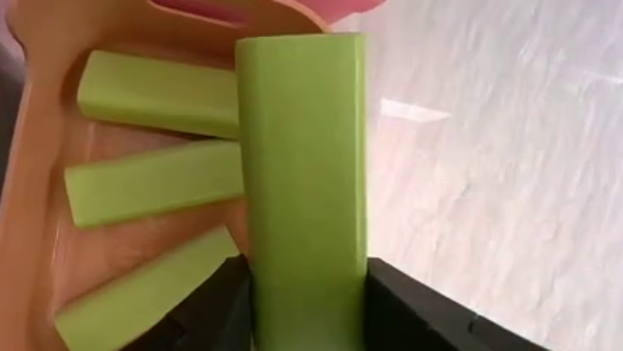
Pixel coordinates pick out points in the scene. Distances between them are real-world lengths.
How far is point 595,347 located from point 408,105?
0.511 feet

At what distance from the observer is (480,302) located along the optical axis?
0.23m

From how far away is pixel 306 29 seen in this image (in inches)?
5.97

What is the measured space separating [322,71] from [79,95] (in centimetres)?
12.2

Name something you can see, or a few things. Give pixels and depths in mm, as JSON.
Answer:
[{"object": "lime green block", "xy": [299, 201], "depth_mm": 88}, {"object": "small tan tray", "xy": [31, 159], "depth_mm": 146}]

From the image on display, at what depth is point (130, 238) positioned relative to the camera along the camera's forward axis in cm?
18.6

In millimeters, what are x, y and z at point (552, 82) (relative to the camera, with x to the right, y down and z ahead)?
(115, -44, 237)

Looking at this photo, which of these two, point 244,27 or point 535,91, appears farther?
point 535,91

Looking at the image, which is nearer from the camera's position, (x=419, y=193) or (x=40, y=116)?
(x=40, y=116)

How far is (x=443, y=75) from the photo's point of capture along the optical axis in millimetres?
223

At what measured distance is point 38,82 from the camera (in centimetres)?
14.4

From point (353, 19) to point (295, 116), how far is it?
14.2 centimetres

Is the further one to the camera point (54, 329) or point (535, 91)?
point (535, 91)

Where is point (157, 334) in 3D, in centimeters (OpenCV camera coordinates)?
(-2.2, 2.3, 6.4)

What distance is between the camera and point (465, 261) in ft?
0.74

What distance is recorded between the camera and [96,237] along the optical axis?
0.18 metres

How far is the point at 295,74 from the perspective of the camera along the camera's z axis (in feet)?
0.28

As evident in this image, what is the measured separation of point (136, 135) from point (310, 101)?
0.403ft
